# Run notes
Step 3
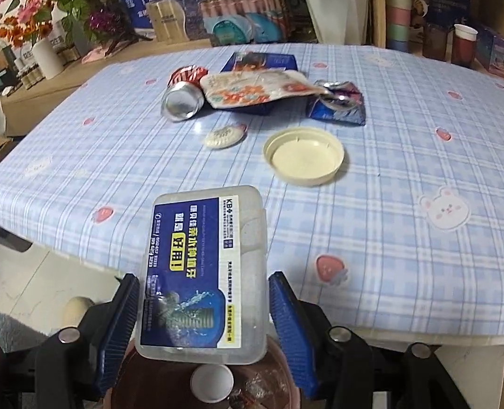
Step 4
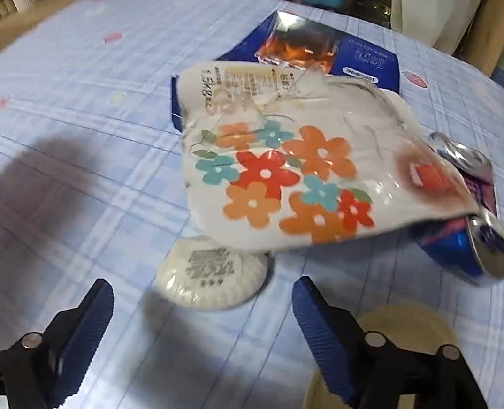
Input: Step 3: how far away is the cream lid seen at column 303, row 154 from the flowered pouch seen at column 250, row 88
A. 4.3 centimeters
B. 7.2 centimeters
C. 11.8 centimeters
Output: C.
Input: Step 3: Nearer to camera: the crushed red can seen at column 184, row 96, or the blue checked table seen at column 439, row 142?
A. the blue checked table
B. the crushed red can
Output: A.
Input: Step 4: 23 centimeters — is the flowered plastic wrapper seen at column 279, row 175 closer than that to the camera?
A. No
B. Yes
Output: B.
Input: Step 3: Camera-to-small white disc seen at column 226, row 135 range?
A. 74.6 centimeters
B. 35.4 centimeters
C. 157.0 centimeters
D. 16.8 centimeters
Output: B.
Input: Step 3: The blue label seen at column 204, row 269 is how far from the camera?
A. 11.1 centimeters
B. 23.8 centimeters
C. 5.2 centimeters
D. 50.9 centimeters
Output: A.
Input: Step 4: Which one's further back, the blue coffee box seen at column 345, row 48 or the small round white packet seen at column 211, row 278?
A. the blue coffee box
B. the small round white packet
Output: A.
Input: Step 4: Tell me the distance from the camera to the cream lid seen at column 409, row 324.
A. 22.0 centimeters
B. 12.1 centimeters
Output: B.
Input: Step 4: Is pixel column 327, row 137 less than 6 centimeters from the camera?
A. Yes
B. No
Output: B.
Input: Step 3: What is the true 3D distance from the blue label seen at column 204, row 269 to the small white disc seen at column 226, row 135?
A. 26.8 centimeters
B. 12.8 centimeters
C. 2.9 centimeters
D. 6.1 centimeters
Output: A.
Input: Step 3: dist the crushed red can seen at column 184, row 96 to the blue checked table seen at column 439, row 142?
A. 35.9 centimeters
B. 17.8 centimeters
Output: A.
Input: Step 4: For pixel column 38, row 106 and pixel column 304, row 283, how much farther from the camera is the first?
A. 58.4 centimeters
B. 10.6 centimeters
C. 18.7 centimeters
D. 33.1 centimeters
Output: B.
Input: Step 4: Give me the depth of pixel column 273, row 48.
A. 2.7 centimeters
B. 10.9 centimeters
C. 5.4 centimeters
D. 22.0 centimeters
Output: D.
